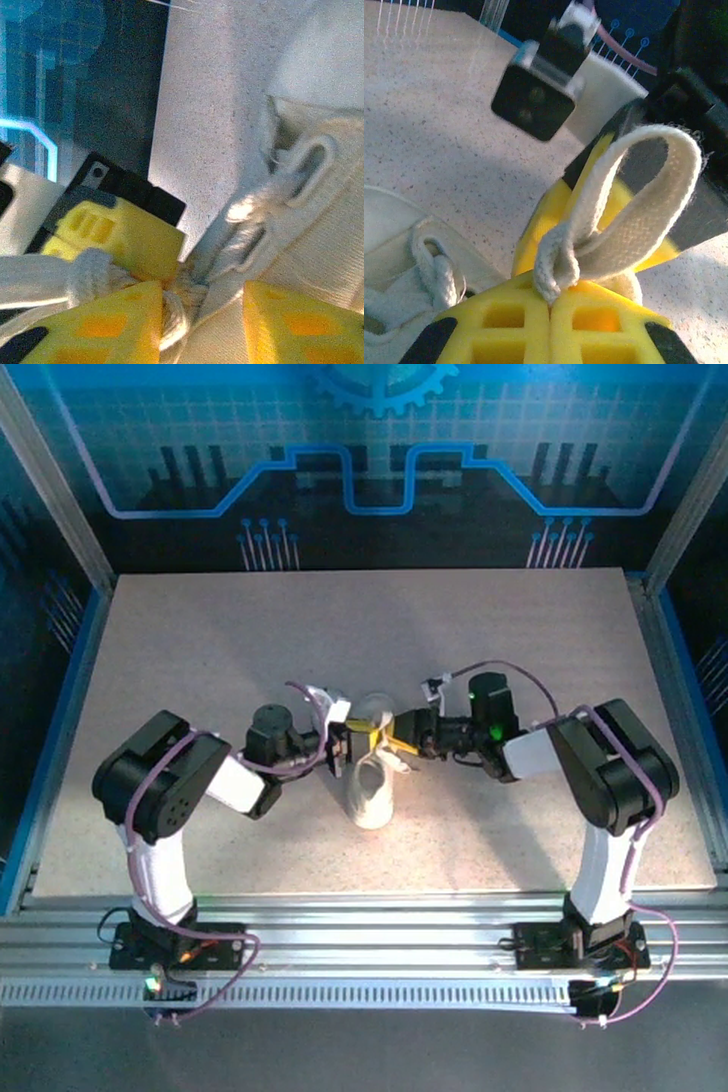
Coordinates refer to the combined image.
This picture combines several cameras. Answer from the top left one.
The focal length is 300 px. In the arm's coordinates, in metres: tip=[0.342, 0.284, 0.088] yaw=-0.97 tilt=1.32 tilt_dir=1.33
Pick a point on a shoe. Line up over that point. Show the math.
Shoe: pixel (357, 211)
Where the gripper would land: (202, 294)
Gap right in the picture ≈ 0.037 m
Gap up in the picture ≈ 0.021 m
Picture right, in the arm's axes = (cos(yaw), sin(yaw)) = (cos(-0.97), sin(-0.97)) = (0.565, -0.825)
Picture up, in the arm's axes = (-sin(yaw), cos(yaw)) = (0.825, 0.565)
Move = gap right × picture right + gap up × picture up = 0.037 × (0.565, -0.825) + 0.021 × (0.825, 0.565) = (0.038, -0.019) m
New position = tip + move = (0.342, 0.284) + (0.038, -0.019) = (0.380, 0.265) m
Length of the move = √(0.038² + (-0.019)²) = 0.042 m
Lined up before moving (within 0.02 m)? 0.042 ≥ 0.02, so no
